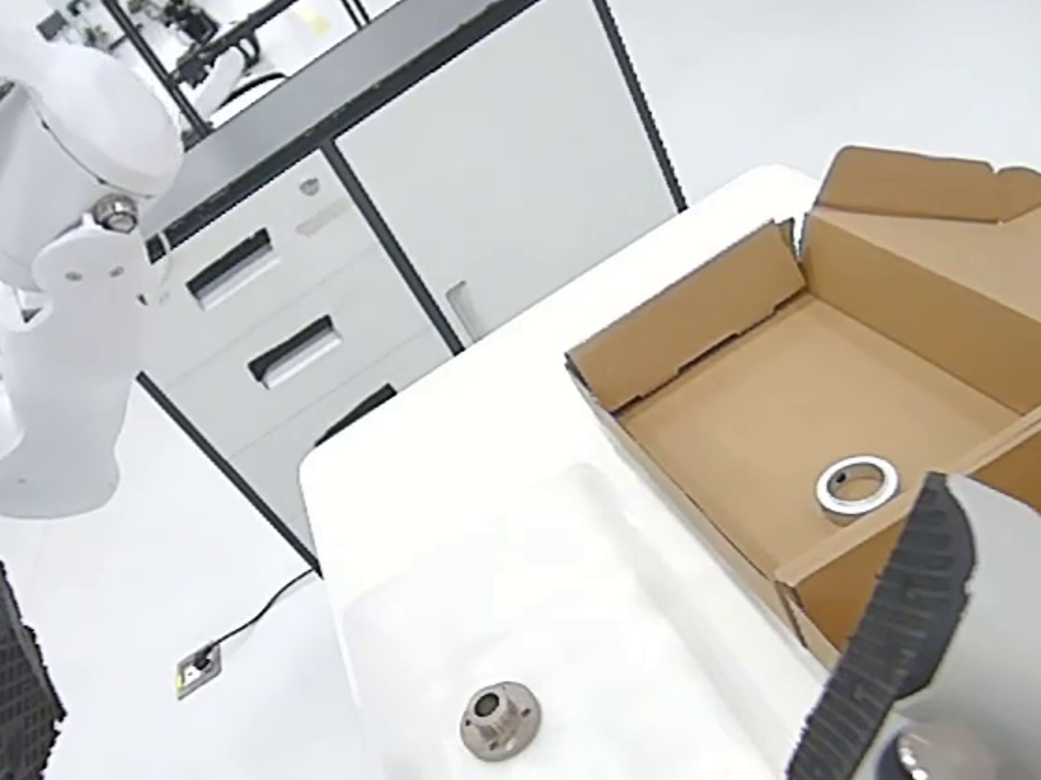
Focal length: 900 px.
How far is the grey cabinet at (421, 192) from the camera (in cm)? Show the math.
Real span ≈ 68.9 cm
Opposite edges: (176, 419), (614, 15)
Span in pixels = sqrt((614 - 176)^2 + (419 - 15)^2) = 596 px
Distance from the camera = focal length * real span / span in pixels = 900 * 68.9 / 596 = 104.0 cm
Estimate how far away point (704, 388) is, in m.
0.725
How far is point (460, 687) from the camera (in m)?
0.643
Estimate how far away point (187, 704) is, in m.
2.096
